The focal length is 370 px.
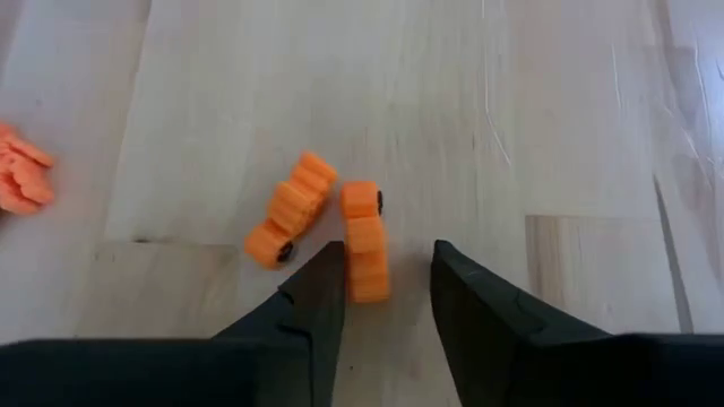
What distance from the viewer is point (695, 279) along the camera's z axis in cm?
11.1

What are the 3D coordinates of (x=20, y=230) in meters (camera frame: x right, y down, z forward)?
(-0.104, 0.009, 0.113)

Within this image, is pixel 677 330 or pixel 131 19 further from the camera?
pixel 131 19

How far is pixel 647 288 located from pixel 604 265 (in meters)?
0.014

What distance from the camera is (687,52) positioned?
0.432ft

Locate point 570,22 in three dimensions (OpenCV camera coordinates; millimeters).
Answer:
(78, -66, 134)

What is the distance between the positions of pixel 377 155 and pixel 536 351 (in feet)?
0.255

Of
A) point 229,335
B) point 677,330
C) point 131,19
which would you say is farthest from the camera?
point 131,19

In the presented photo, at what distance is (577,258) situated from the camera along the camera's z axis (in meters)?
0.113

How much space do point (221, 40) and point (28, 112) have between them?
6.8cm

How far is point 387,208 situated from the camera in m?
0.116

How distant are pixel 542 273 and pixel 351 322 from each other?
60 mm

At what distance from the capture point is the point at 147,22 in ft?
0.434

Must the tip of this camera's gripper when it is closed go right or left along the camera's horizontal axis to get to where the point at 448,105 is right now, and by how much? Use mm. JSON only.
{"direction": "right", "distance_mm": 20}

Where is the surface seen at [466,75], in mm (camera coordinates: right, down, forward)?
(37, -44, 128)

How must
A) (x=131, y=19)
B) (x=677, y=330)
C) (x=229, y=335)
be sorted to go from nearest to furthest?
(x=229, y=335) → (x=677, y=330) → (x=131, y=19)

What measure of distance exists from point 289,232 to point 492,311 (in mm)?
58

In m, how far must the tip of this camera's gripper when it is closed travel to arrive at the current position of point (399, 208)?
0.018

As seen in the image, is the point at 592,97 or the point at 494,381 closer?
the point at 494,381

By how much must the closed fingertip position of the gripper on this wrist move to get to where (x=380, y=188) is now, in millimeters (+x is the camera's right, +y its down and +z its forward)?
(-4, -23, 9)

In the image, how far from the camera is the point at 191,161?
0.119 m

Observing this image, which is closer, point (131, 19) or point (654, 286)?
point (654, 286)

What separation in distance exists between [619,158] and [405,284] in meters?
0.083

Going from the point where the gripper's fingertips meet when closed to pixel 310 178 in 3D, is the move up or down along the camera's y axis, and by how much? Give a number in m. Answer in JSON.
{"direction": "up", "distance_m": 0.025}

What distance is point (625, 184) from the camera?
0.390ft

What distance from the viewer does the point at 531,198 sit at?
4.62 inches

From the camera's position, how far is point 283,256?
0.354 ft
